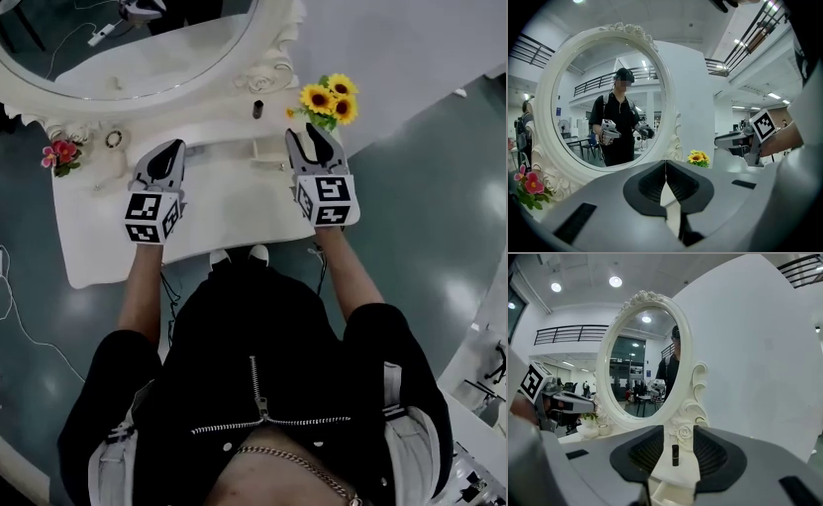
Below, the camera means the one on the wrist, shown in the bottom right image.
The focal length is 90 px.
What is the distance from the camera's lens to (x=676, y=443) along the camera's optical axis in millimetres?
290

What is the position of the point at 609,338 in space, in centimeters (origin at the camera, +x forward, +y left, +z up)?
(47.9, 34.2, 25.1)

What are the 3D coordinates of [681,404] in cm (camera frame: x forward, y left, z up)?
(28.2, -5.2, -7.9)

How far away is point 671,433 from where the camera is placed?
295 mm

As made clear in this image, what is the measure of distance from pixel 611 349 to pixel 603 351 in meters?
0.044

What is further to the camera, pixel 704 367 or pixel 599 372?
pixel 599 372

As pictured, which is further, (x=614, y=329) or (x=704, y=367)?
(x=614, y=329)

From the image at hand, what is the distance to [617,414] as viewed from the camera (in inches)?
15.72

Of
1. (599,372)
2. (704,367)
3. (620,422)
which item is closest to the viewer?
(704,367)

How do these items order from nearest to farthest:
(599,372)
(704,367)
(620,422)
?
(704,367) < (620,422) < (599,372)

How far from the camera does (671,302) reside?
319mm

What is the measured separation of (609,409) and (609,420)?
7.2 centimetres

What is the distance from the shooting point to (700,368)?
263 mm

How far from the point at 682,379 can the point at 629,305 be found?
0.496m

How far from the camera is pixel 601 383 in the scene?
45.8 centimetres

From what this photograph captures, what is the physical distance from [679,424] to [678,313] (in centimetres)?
40.9

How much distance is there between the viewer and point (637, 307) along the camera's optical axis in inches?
16.27

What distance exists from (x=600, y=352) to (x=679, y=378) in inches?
19.70

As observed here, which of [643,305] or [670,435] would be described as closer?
[670,435]

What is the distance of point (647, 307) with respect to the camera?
1.349 feet

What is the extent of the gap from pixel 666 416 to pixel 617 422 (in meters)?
0.262

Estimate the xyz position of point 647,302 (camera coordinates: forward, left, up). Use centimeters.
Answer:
(37.8, 10.2, 39.4)

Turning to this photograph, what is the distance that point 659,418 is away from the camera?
0.309 metres
